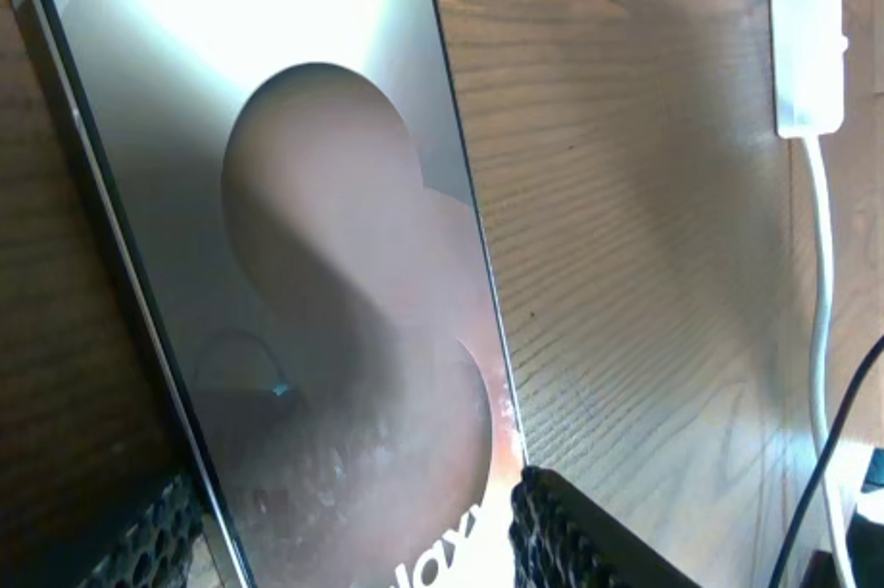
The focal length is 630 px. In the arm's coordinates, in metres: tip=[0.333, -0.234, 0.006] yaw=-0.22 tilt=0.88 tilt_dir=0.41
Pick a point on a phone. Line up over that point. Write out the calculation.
Phone: pixel (246, 50)
Going straight down, the gripper lands at: (346, 504)
Error right in the picture: about -0.010 m
Error up in the picture: about 0.069 m
Picture right, in the arm's axes = (cos(yaw), sin(yaw)) = (cos(-0.22), sin(-0.22)) = (0.976, -0.218)
Picture up, in the arm's axes = (-sin(yaw), cos(yaw)) = (0.218, 0.976)
Move = error right * picture right + error up * picture up = -0.010 * (0.976, -0.218) + 0.069 * (0.218, 0.976) = (0.005, 0.070) m
Target = tip + move = (0.333, -0.234) + (0.005, 0.070) = (0.338, -0.164) m
Length of the move = sqrt(0.005^2 + 0.070^2) = 0.070 m
Lined up to begin with (within 0.02 m)? 0.070 >= 0.02, so no
